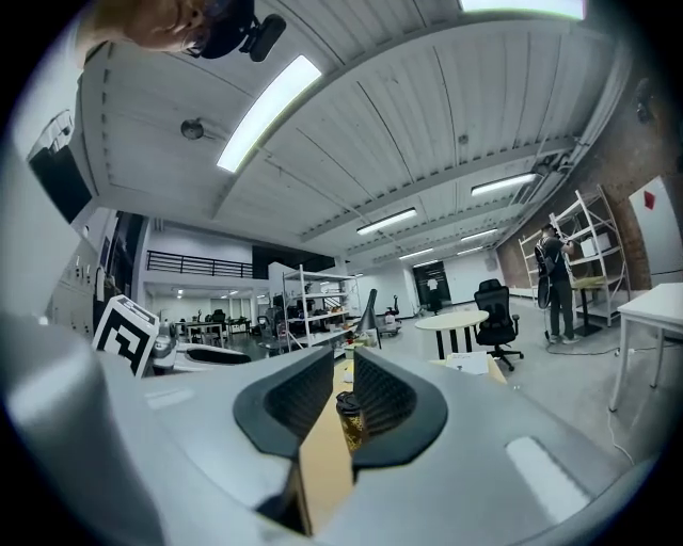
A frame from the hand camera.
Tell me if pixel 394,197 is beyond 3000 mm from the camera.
No
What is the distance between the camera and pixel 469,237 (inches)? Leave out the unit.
163.6
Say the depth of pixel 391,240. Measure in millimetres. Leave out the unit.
4222
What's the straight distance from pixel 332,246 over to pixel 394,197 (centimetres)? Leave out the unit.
238.0
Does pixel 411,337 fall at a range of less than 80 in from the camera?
No
